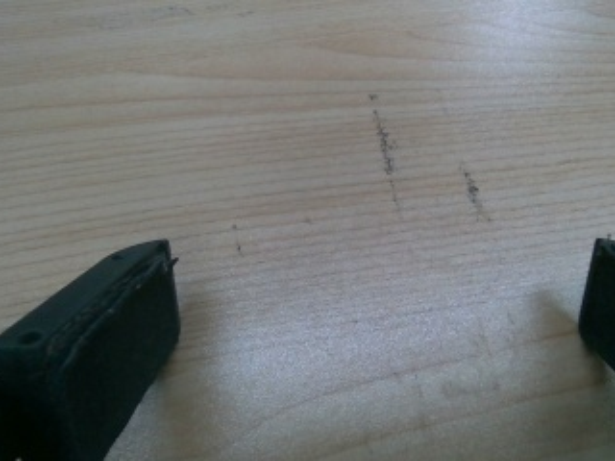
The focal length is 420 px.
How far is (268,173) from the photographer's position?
0.387 ft

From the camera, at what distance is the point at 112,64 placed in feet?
0.462

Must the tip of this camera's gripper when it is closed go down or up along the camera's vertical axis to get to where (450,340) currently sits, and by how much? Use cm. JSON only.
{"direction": "down", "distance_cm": 1.8}

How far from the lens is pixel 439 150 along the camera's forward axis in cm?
11.8

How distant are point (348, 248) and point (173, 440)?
0.058 meters

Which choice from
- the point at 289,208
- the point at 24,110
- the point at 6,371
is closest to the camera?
the point at 6,371

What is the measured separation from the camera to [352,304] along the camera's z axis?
100 millimetres

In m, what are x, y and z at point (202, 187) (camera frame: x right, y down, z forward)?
(-0.029, -0.012, 0.117)

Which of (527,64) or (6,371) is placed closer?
(6,371)

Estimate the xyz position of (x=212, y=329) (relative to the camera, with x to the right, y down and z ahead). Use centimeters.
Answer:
(-2.2, 2.3, 10.0)

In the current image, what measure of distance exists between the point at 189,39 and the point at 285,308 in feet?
0.329

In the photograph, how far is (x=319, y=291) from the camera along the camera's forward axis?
10.2 cm

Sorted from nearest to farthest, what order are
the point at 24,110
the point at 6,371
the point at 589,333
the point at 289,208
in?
the point at 6,371, the point at 589,333, the point at 289,208, the point at 24,110

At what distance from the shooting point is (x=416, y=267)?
0.337 ft

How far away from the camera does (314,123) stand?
0.410 feet

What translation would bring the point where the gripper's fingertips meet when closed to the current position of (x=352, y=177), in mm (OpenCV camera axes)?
(-4, -22, 3)

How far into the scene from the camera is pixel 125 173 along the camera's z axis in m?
0.121

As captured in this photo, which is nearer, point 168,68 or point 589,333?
point 589,333

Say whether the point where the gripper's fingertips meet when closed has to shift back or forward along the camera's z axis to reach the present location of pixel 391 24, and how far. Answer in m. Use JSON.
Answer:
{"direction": "forward", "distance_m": 0.029}

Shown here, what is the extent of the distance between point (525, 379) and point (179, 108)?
12.0cm

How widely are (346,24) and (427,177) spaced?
2.63 inches

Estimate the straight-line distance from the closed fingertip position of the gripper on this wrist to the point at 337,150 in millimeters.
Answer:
32

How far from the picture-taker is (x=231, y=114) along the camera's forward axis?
0.421 ft

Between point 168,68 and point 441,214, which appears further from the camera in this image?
point 168,68

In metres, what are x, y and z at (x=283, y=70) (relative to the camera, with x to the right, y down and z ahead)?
(-0.008, -0.052, 0.135)

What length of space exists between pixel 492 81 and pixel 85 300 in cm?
12.6

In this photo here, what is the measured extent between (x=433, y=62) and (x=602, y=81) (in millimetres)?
53
